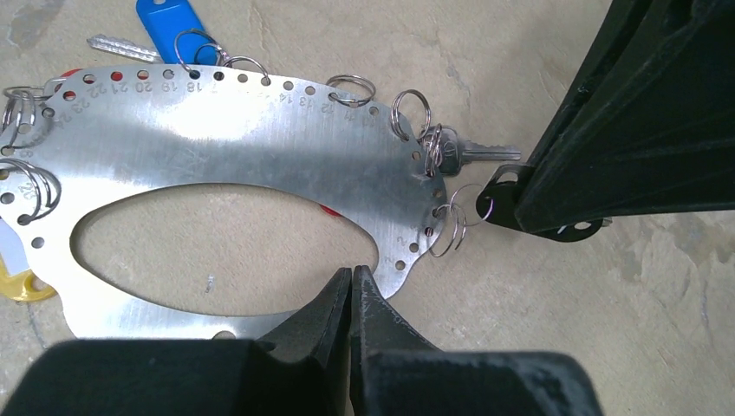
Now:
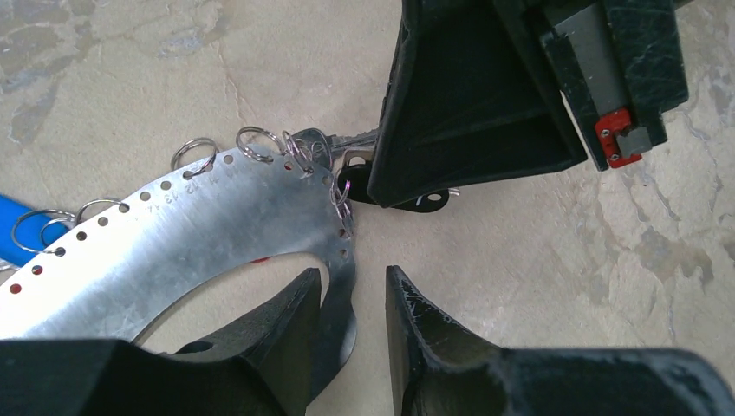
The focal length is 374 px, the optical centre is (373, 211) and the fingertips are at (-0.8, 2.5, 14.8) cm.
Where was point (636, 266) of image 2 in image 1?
[670, 246]
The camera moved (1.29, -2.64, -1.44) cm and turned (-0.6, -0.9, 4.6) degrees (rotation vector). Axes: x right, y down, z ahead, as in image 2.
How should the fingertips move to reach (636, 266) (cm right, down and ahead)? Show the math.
In image 1: (670, 246)
Lens distortion: small
Corrected for the turn = (670, 246) rotated by (0.6, 0.9, -4.6) degrees = (681, 218)
Shift in y = 218 - 266 = -48 px
Pixels from centre = 218 - 211 = 7 px
Depth = (focal length * move down - pixels from centre * move ahead) / shift = (374 * (-2.64) - 7 * (-1.44)) / (-48) = (-987.36 - (-10.08)) / (-48) = -977.28 / (-48) = 20.4 cm
Right of the camera: about 14.6 cm
Down from the camera: about 3.0 cm
Offset = (right, down, depth) - fingertips = (14.6, 3.0, 20.4) - (-0.8, 2.5, 14.8) = (15.4, 0.5, 5.6) cm
If I closed now, would that point be between the fingertips? no
